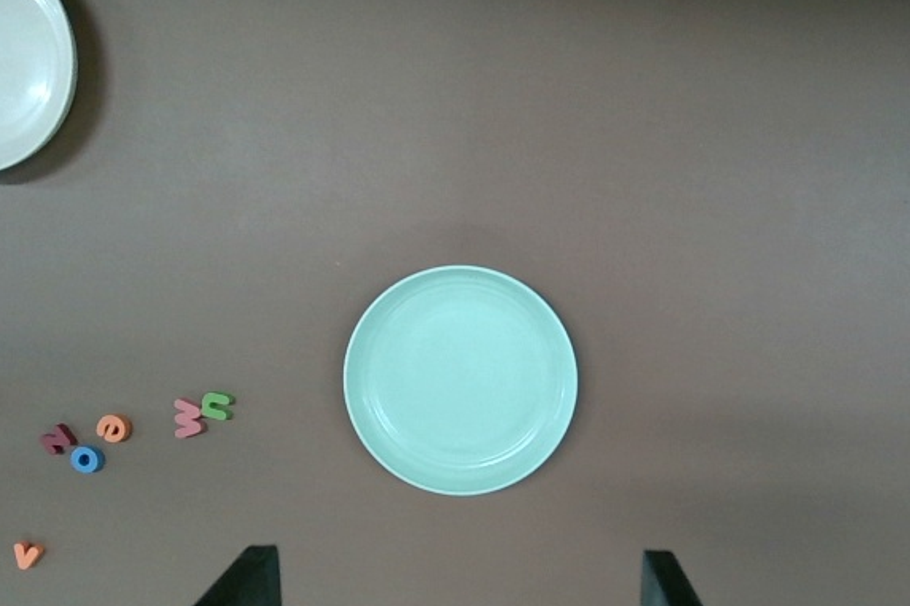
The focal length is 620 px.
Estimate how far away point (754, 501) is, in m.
0.551
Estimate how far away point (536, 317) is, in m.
0.522
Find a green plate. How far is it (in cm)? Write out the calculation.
Position in the image: (460, 377)
Edges: (342, 380), (578, 380)
Size in the image = 578 - 342 = 236 px
Actual size: about 20.0 cm
Depth = focal length * actual size / size in the image = 620 * 20.0 / 236 = 52.5 cm
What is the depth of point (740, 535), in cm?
55.5
